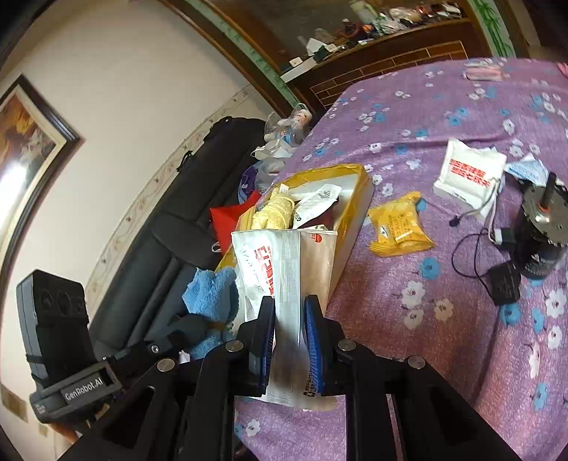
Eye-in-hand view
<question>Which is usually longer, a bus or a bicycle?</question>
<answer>A bus</answer>
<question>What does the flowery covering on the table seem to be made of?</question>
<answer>It seems to be made of fabric.</answer>
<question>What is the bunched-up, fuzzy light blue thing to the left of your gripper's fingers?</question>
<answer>A blue cloth or towel</answer>
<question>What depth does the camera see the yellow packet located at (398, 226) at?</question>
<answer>20.1 centimetres</answer>
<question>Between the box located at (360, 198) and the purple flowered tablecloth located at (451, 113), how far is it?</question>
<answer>24.8 centimetres</answer>
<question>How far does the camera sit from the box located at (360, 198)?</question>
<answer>26.3 centimetres</answer>
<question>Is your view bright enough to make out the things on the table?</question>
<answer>Yes, the scene is lit well enough to see them clearly.</answer>
